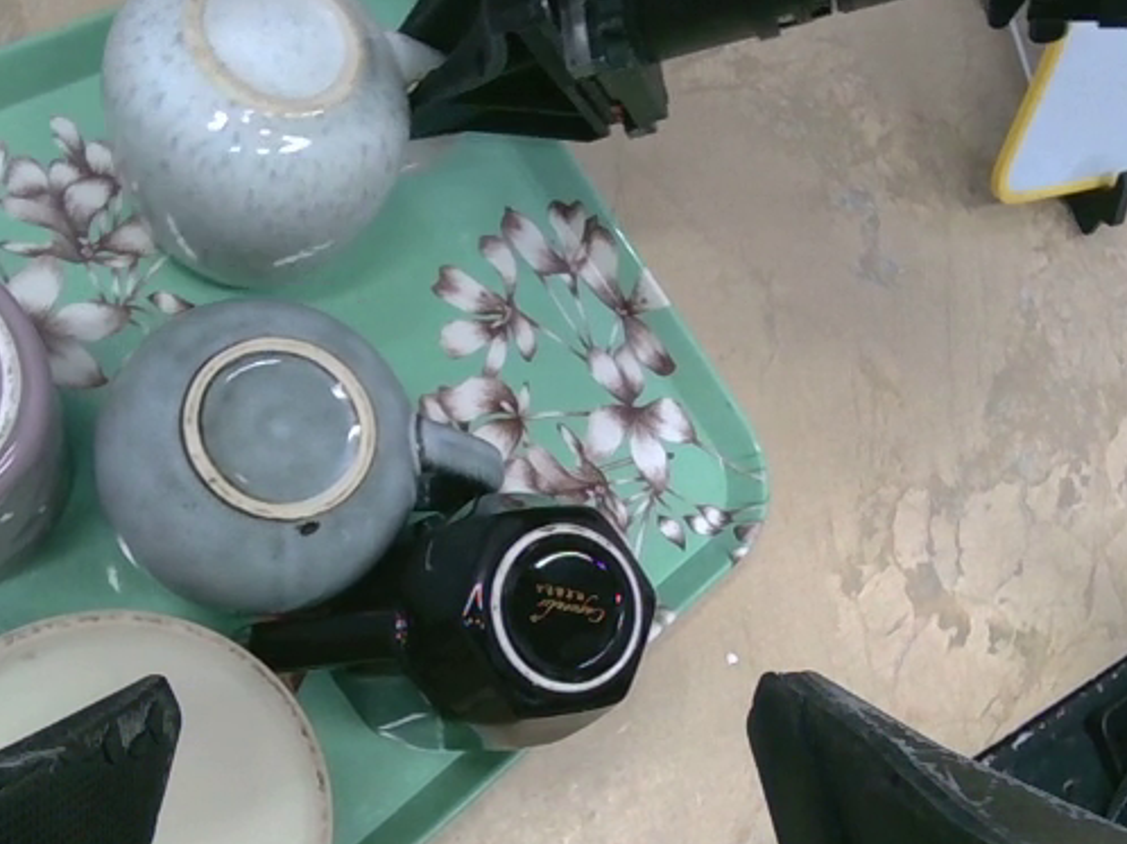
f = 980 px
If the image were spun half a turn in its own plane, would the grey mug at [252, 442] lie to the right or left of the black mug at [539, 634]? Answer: right
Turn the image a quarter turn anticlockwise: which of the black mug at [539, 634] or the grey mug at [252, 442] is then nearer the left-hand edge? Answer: the grey mug
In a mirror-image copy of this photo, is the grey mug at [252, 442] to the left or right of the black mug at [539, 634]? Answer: right
